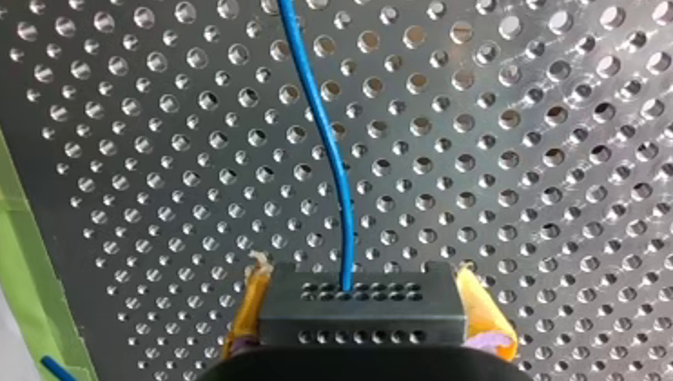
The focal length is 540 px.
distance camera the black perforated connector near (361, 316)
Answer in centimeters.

Roughly 9.7 cm.

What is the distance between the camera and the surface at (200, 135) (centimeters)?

Roughly 27.6 cm.

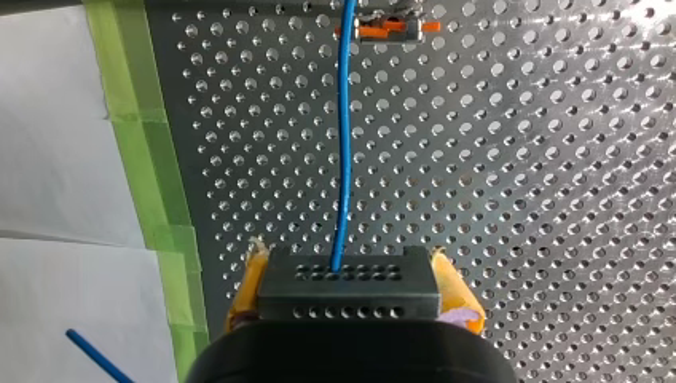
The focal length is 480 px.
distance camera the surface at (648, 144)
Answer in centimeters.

Roughly 33.4 cm.

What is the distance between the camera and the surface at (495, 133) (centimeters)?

Roughly 34.8 cm.

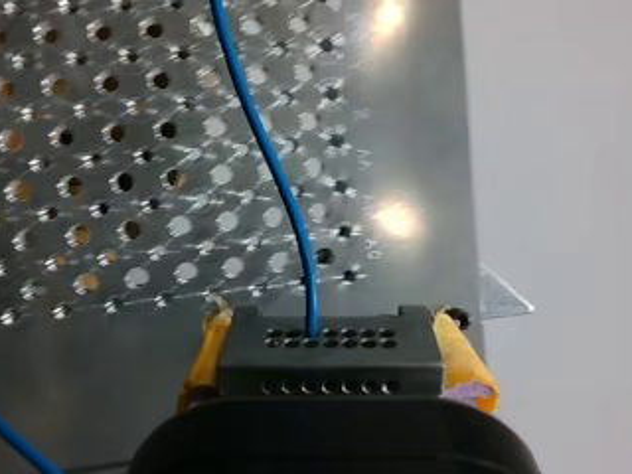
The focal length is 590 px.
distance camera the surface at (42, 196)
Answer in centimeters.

Roughly 24.0 cm.

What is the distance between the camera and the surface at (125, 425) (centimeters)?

Roughly 25.2 cm.

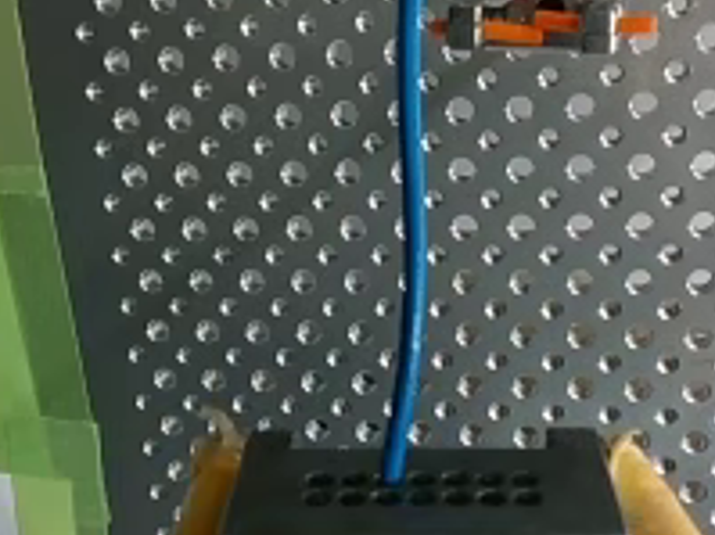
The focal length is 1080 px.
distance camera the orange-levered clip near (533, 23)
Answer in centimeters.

Roughly 19.8 cm.

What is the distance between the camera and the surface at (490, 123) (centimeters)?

Roughly 36.4 cm.

